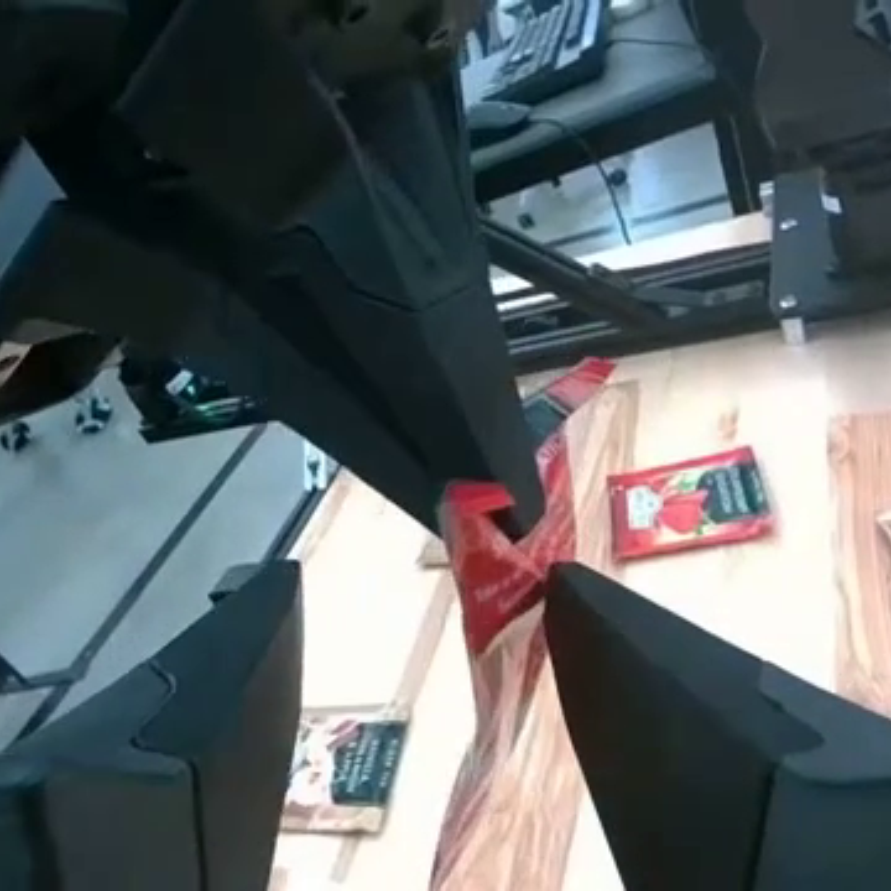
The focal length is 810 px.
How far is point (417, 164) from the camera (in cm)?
11.5
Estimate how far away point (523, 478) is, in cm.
11.2
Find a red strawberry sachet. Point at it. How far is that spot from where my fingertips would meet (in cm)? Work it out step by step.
Where the fingertips would meet: pixel (426, 587), depth: about 10.9 cm
Red strawberry sachet: pixel (696, 503), depth: about 40.4 cm
Ahead = object depth - fingertip depth = 40.4 - 10.9 = 29.5 cm
Right of the fingertips: about 16.5 cm
Down from the fingertips: about 0.9 cm
Straight-line distance = sqrt(ahead^2 + right^2 + down^2) = sqrt(29.5^2 + 16.5^2 + 0.9^2) = 33.8 cm
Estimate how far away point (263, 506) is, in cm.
237.6
